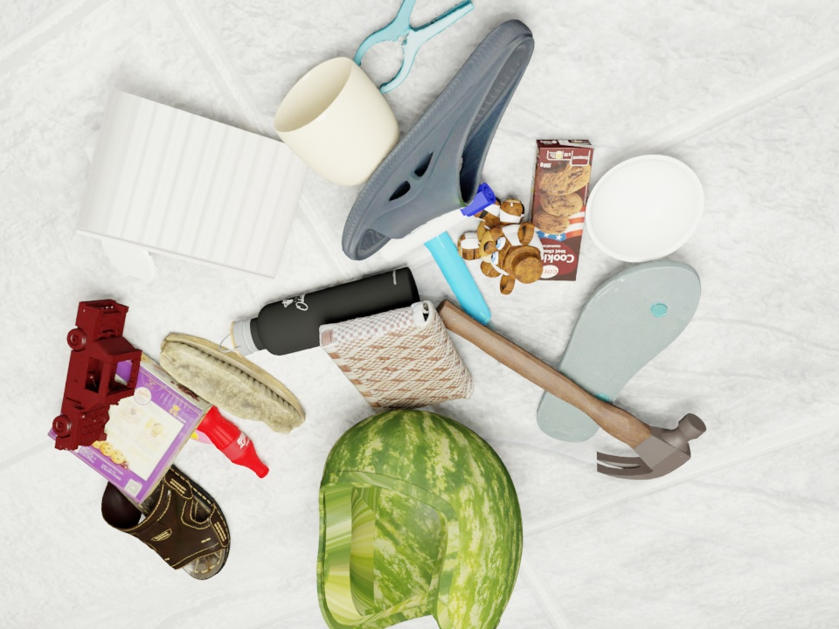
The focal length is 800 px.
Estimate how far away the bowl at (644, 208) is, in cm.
80.1
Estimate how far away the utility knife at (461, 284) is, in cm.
88.0
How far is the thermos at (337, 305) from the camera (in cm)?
89.2
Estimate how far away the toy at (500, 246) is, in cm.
80.4
